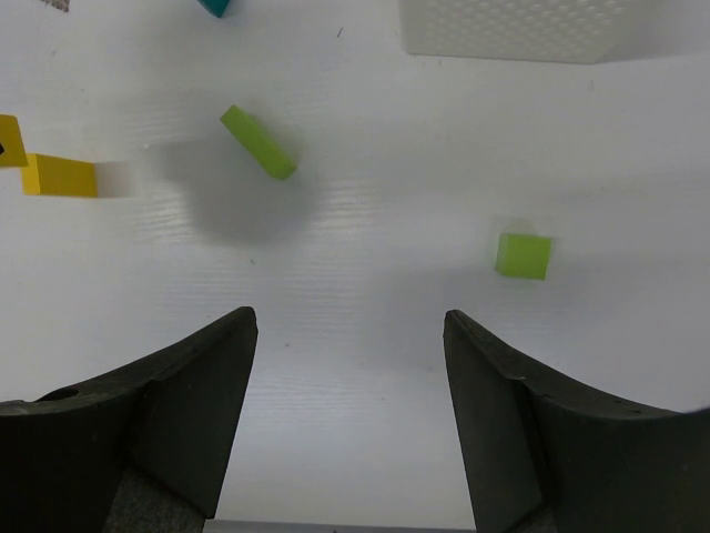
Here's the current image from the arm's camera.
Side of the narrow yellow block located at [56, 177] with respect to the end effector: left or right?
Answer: That's left.
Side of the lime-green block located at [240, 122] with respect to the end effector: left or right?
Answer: That's left.
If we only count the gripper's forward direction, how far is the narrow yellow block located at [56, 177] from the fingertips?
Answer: Approx. 13.3 cm.
